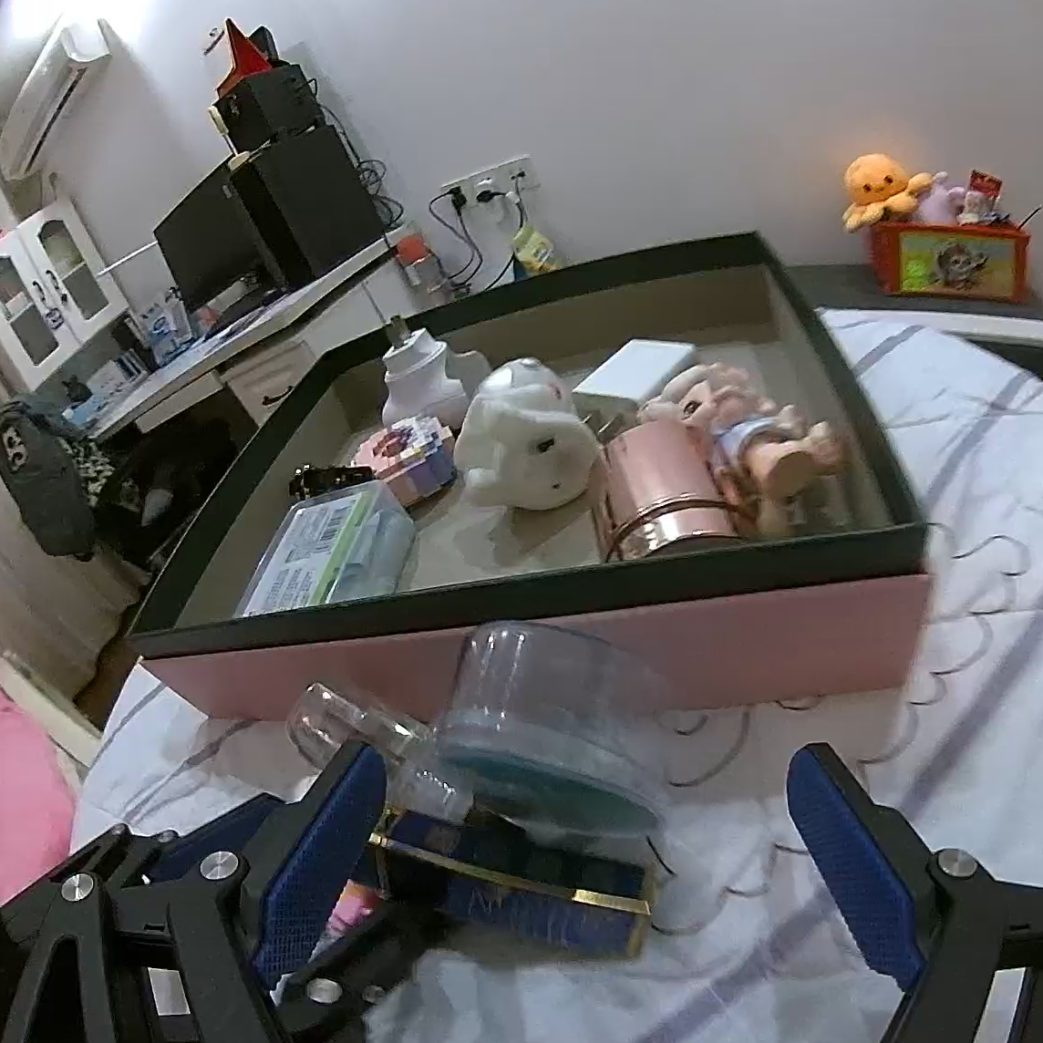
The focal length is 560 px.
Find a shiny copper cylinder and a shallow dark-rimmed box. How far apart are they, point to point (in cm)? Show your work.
Shiny copper cylinder: at (656, 499), depth ≈ 14.7 cm
Shallow dark-rimmed box: at (819, 610), depth ≈ 11.6 cm
Gap in the image plane ≈ 4.3 cm
Depth gap = 14.7 - 11.6 = 3.1 cm
Total distance = √(gap in the image plane² + depth gap²) = √(4.3² + 3.1²) = 5.3 cm
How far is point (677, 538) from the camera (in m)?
0.137
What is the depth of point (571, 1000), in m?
0.111
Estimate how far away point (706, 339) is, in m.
0.276
